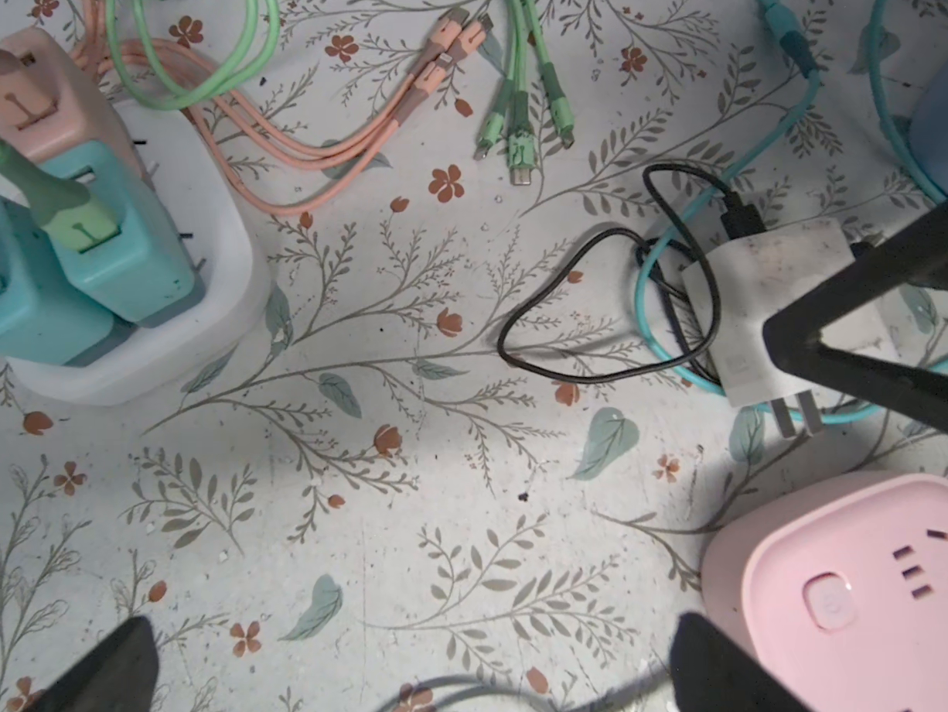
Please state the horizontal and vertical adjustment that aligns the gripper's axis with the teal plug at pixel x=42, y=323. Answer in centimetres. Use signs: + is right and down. (-10.4, -2.6)
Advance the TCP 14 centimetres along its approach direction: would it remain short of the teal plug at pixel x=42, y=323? no
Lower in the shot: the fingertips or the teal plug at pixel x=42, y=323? the fingertips
